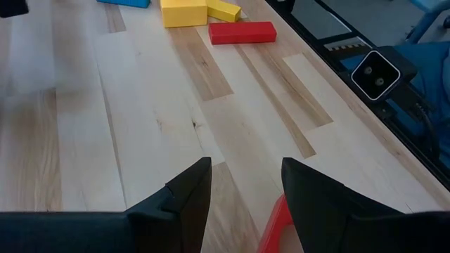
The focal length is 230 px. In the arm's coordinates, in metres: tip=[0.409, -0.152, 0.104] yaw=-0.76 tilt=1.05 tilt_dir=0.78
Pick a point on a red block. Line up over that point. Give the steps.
Red block: pixel (240, 31)
Where the gripper would land: (235, 227)
Gap right in the image: about 0.010 m
Gap up in the image: about 0.239 m
Image right, in the arm's axes = (cos(yaw), sin(yaw)) = (cos(-0.76), sin(-0.76)) = (0.725, -0.689)
Image up, in the arm's axes = (-sin(yaw), cos(yaw)) = (0.689, 0.725)
Move = gap right * image right + gap up * image up = 0.010 * (0.725, -0.689) + 0.239 * (0.689, 0.725) = (0.172, 0.166) m
New position = tip + move = (0.409, -0.152) + (0.172, 0.166) = (0.581, 0.014) m
Length of the move = sqrt(0.172^2 + 0.166^2) = 0.239 m
Lined up to begin with (within 0.02 m)? 0.239 >= 0.02, so no
